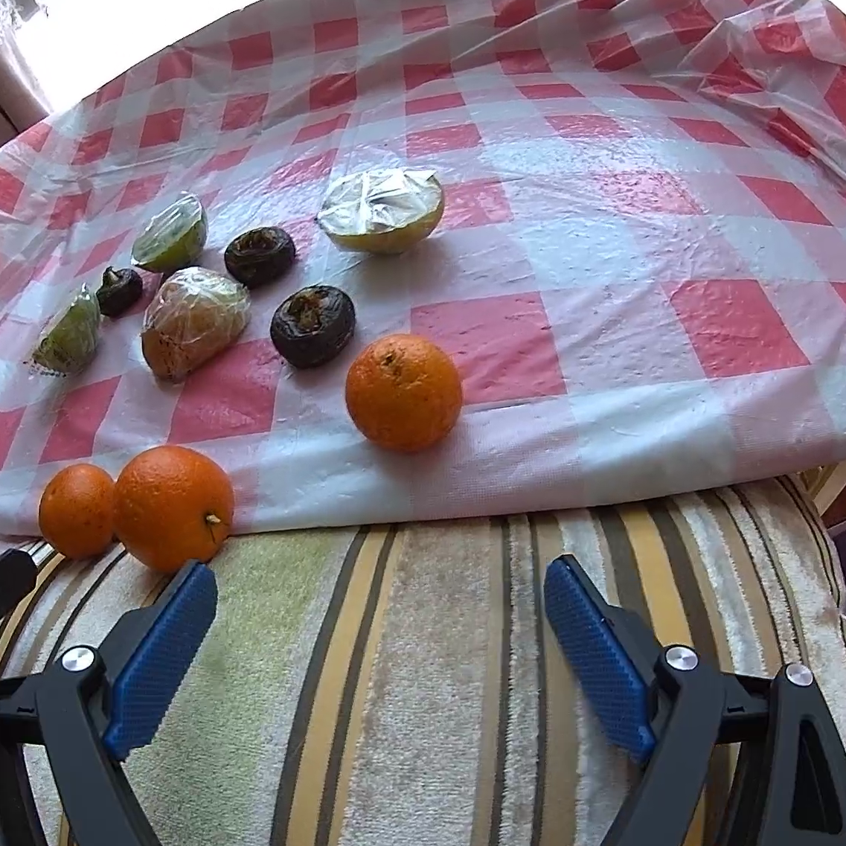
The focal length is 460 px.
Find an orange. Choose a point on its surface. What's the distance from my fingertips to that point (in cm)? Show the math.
Where the fingertips would meet: pixel (386, 569), depth: about 12.9 cm
Orange: pixel (402, 385), depth: about 13.4 cm
Ahead = object depth - fingertip depth = 13.4 - 12.9 = 0.5 cm
Right of the fingertips: about 0.4 cm
Down from the fingertips: about -5.4 cm
Total distance = sqrt(ahead^2 + right^2 + down^2) = sqrt(0.5^2 + 0.4^2 + (-5.4)^2) = 5.4 cm
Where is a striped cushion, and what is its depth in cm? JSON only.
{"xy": [381, 734], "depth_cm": 8.7}
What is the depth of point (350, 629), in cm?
11.1
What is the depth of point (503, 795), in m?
0.072
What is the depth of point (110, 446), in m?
0.204
